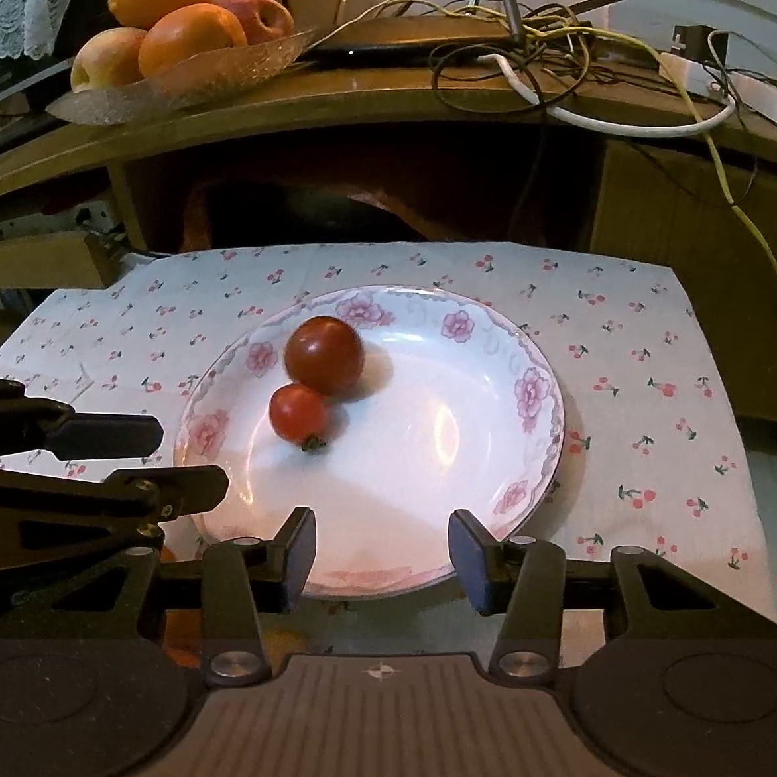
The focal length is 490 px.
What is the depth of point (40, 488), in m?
0.103
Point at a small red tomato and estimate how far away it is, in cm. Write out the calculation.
Pixel: (299, 413)
Opposite edges: (269, 402), (327, 427)
Size in pixels = √((327 − 269)² + (427 − 402)²) = 63 px
Physical size ≈ 3.1 cm
Distance = focal length × physical size / size in pixels = 490 × 3.1 / 63 = 24.1 cm
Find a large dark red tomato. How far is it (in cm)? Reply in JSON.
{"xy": [324, 353], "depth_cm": 23.6}
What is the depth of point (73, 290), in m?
0.402
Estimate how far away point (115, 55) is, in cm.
26.9
